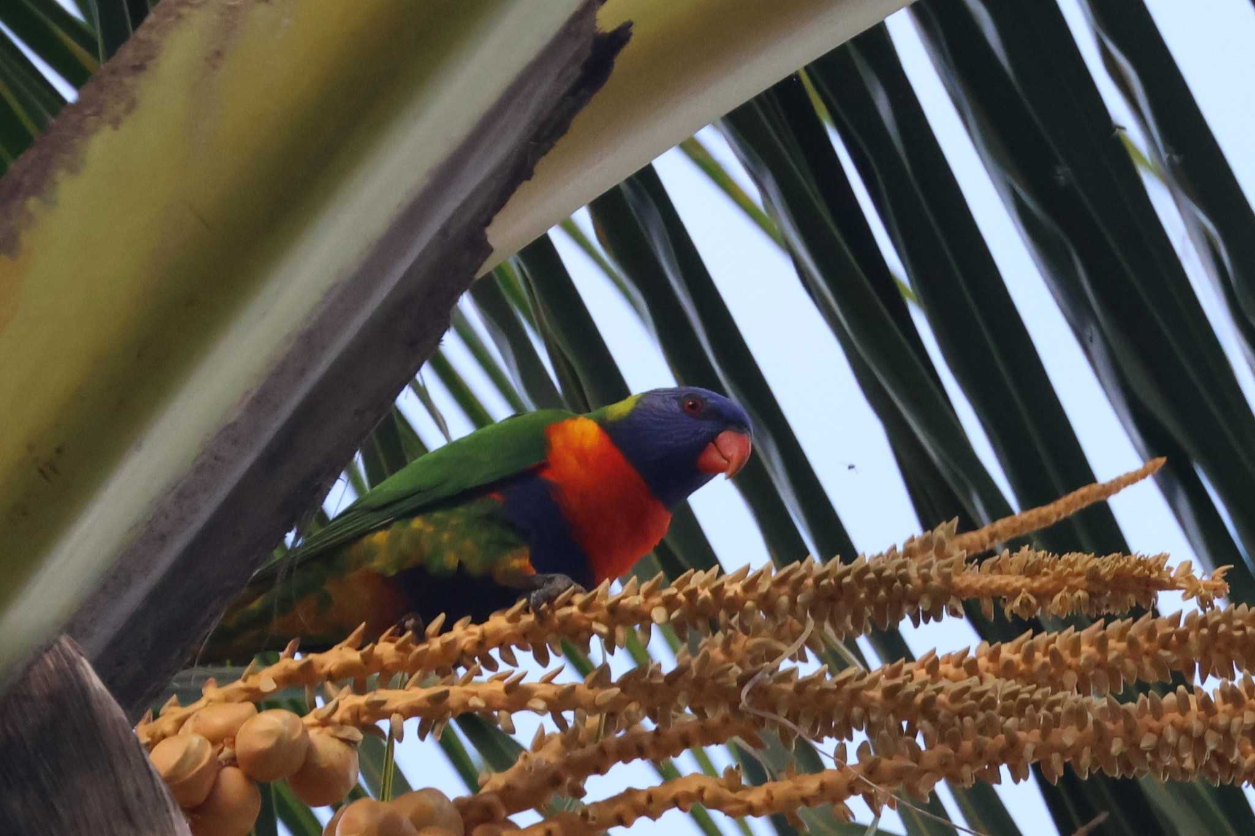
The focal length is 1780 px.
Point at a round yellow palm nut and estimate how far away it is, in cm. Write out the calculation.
Pixel: (271, 745)
Edges: (240, 765), (304, 724)
Apparent span = sqrt((304 - 240)^2 + (765 - 724)^2) = 76 px
Physical span: about 2.6 cm
Depth = focal length * physical span / apparent span = 1780 * 2.6 / 76 = 60.9 cm
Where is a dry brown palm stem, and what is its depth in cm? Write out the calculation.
Pixel: (733, 607)
Edges: (146, 727), (1215, 577)
Apparent span = sqrt((1215 - 146)^2 + (727 - 577)^2) = 1079 px
Physical span: about 37.5 cm
Depth = focal length * physical span / apparent span = 1780 * 37.5 / 1079 = 61.9 cm
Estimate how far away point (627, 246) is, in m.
0.85
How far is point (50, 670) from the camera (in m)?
0.55
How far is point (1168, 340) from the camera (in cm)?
77.7
